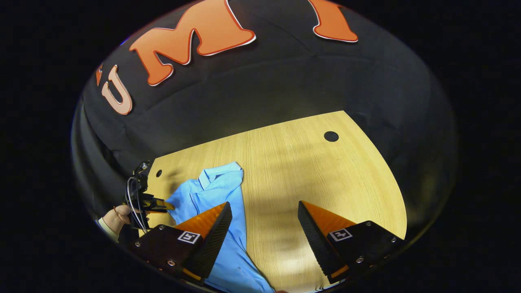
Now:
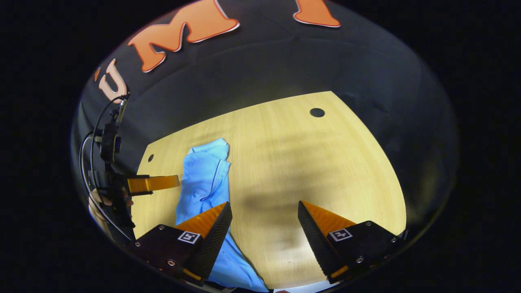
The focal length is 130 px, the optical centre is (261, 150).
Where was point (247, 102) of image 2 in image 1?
[260, 122]
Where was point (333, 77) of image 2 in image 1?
[347, 96]
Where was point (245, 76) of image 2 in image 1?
[260, 96]
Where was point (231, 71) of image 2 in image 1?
[245, 91]
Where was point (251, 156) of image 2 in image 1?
[267, 182]
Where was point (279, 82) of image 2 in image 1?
[293, 103]
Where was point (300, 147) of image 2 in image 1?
[315, 172]
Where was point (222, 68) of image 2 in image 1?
[236, 88]
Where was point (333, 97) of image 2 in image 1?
[345, 117]
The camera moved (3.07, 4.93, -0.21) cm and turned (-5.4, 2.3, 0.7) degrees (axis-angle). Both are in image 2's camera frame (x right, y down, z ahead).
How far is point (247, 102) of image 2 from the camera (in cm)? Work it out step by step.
In image 1: (260, 122)
Lens distortion: too large to triangulate
Depth: about 50.6 cm
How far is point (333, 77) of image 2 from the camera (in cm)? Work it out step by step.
In image 1: (347, 96)
Lens distortion: too large to triangulate
Depth: about 38.5 cm
